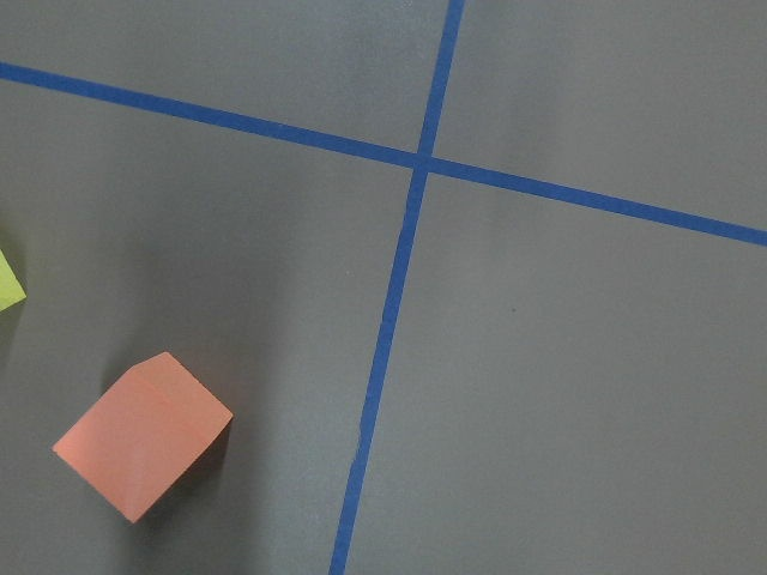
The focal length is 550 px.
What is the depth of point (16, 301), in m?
0.345
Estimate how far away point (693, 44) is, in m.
0.373
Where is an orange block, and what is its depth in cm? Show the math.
Location: (142, 435)
Endpoints: (104, 393), (184, 473)
Size in pixels = √((184 − 104)² + (473 − 393)²) = 113 px
Real size ≈ 5.6 cm
Distance = focal length × real size / size in pixels = 550 × 5.6 / 113 = 27.3 cm
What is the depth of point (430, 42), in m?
0.361
